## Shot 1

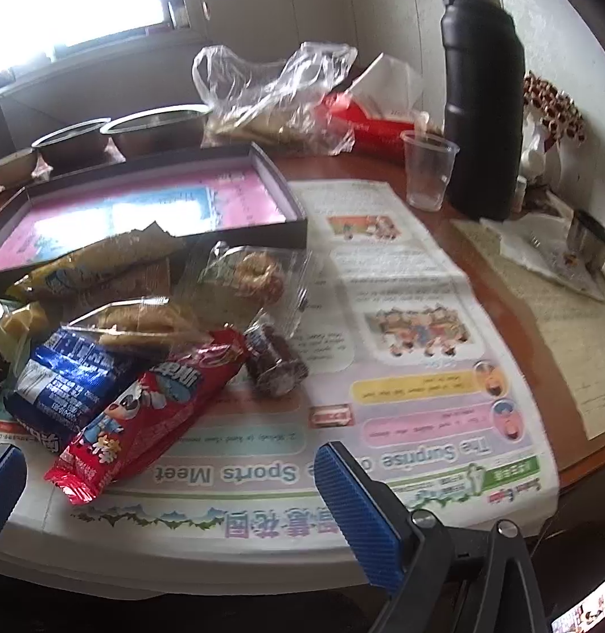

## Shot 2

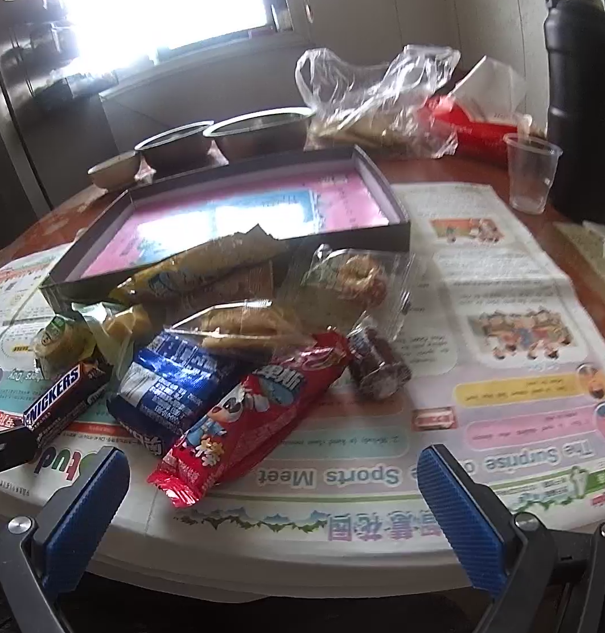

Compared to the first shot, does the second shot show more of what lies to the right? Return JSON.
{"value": "no"}
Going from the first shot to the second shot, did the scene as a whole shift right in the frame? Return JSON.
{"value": "yes"}
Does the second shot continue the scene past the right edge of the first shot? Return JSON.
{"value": "no"}
